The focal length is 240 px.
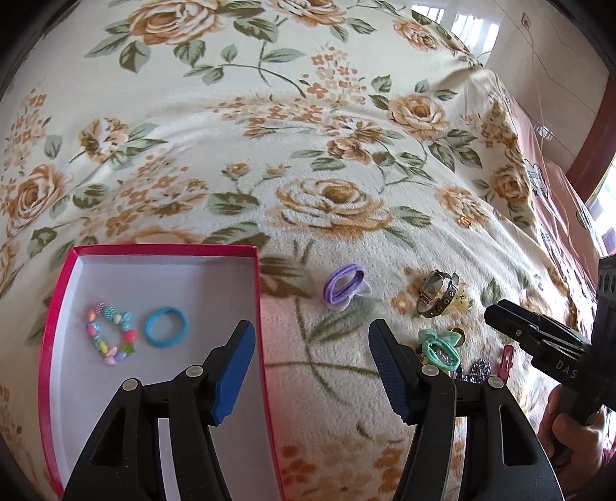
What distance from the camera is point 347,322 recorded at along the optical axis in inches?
8.41

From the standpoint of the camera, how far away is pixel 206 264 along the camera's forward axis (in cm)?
21.3

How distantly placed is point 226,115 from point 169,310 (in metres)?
0.355

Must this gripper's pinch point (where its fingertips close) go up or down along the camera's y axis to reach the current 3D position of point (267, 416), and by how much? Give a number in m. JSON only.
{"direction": "down", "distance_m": 0.068}

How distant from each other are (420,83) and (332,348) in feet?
2.108

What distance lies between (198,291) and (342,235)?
0.165 m

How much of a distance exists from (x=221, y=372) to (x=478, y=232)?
1.403 ft

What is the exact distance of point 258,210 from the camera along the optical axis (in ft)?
0.879

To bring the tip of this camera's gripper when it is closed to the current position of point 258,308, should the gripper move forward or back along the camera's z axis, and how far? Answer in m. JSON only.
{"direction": "forward", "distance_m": 0.046}

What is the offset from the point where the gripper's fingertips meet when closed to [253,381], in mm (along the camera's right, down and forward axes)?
(-45, 56, 33)

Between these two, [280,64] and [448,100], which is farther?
[448,100]

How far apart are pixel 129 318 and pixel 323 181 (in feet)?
0.950

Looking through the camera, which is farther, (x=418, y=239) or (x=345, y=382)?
(x=418, y=239)

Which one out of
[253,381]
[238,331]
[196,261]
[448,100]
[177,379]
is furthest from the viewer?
[448,100]

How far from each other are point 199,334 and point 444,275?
26.0cm

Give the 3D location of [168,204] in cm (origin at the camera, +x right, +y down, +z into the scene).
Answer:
(-18.2, -7.5, 25.5)

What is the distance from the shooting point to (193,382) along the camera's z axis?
0.220ft

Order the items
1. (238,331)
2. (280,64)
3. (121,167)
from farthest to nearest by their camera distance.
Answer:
(280,64) → (121,167) → (238,331)

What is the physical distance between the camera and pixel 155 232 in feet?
0.752

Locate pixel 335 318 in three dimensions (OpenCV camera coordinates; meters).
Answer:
(0.021, 0.050, 0.215)

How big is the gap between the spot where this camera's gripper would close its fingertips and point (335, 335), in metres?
0.082

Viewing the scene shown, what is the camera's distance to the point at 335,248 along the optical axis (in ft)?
0.845

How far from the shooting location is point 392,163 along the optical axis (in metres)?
0.402

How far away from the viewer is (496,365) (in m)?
0.199

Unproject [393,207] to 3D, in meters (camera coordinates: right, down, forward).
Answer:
(0.116, -0.081, 0.319)

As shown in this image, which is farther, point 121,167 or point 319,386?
point 121,167

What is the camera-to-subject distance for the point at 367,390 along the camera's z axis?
17.7 centimetres
